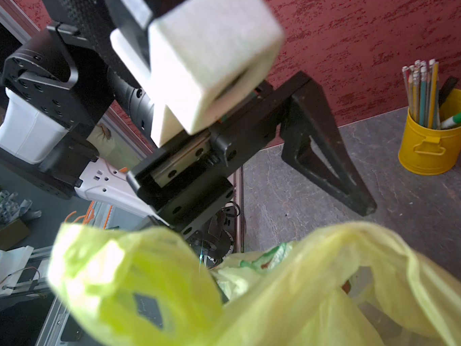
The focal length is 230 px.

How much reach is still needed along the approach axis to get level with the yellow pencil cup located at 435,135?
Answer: 306 mm.
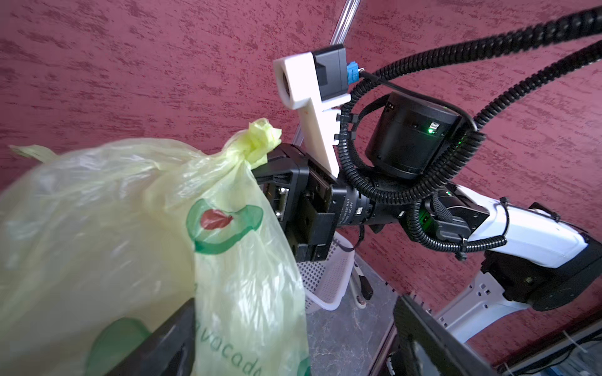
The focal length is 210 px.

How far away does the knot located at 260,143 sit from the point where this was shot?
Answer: 126 mm.
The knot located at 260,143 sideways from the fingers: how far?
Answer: Left by 22 mm.
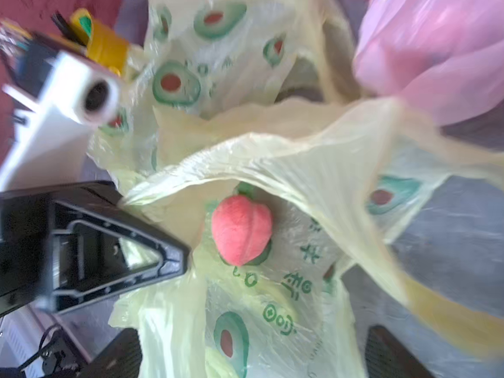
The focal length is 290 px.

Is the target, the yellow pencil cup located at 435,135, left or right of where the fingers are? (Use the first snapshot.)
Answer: Right.
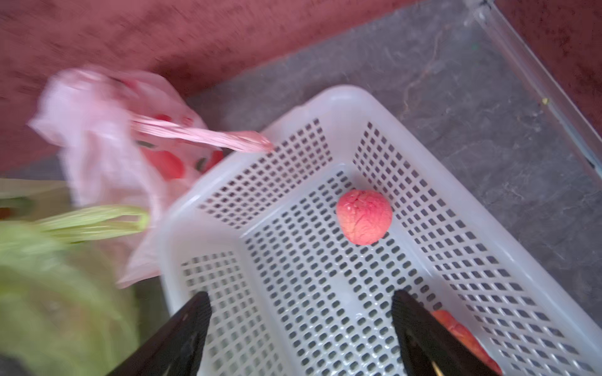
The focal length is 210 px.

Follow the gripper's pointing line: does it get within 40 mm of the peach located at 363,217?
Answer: No.
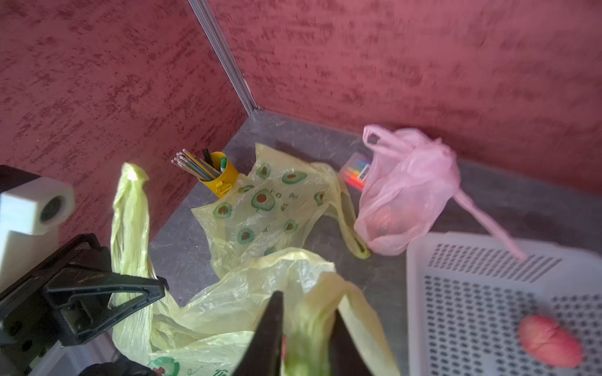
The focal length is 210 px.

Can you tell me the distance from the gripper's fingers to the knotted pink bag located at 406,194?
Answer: 344 mm.
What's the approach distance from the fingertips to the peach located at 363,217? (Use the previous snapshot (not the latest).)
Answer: 120 mm.
